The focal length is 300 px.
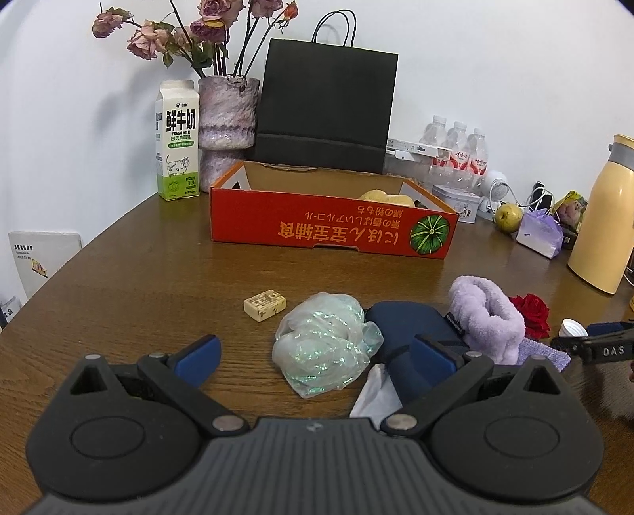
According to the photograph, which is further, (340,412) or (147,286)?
(147,286)

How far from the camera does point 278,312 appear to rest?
0.825 ft

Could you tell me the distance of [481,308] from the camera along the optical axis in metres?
0.189

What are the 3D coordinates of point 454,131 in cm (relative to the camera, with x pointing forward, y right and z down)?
(62.3, 34.4, -33.0)

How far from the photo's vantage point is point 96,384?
0.072 meters

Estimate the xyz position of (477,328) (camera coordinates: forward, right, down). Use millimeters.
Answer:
(180, 112, 44)

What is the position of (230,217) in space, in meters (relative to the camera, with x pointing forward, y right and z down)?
(0.348, -0.104, -0.057)

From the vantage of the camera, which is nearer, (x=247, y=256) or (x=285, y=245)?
(x=247, y=256)

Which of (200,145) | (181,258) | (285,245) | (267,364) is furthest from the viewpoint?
(200,145)

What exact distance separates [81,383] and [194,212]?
43.4 cm

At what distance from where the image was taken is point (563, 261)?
0.488m

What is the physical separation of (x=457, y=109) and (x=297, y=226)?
1.865 feet

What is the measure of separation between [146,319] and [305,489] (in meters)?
0.231

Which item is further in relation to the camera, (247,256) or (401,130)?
(401,130)

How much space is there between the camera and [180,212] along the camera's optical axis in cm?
45.7

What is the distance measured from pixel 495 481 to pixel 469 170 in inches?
29.27

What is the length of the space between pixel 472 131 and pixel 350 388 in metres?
0.729

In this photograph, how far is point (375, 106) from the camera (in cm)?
50.1

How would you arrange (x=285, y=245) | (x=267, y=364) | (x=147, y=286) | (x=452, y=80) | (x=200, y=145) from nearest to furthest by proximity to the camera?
(x=267, y=364) → (x=147, y=286) → (x=285, y=245) → (x=200, y=145) → (x=452, y=80)

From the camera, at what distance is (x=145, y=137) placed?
589mm

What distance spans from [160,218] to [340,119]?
0.371m

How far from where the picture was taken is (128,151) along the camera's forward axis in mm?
598

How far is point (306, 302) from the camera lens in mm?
189
